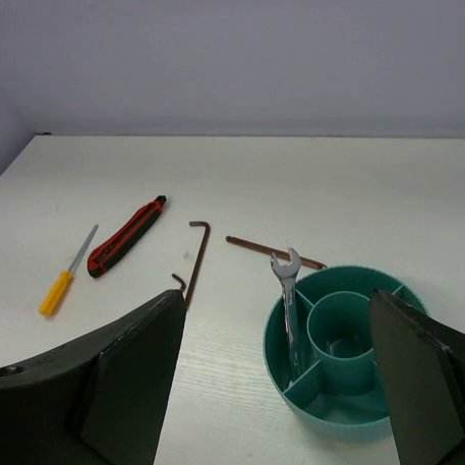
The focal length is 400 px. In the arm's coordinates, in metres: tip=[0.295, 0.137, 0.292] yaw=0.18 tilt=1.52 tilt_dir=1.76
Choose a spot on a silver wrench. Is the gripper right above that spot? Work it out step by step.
Silver wrench: at (285, 272)
Going straight down, the gripper lands at: (331, 435)
Gap right in the image ≈ -0.028 m
Gap up in the image ≈ 0.136 m
Image right, in the arm's axes = (cos(yaw), sin(yaw)) = (cos(0.18), sin(0.18)) = (0.984, 0.179)
Image up, in the arm's axes = (-sin(yaw), cos(yaw)) = (-0.179, 0.984)
Move = gap right * image right + gap up * image up = -0.028 * (0.984, 0.179) + 0.136 * (-0.179, 0.984) = (-0.052, 0.129) m
Goal = tip + move = (0.295, 0.137) + (-0.052, 0.129) = (0.243, 0.266) m
Distance to move = sqrt((-0.052)^2 + 0.129^2) = 0.139 m
Lined up (within 0.02 m)? 0.139 >= 0.02, so no
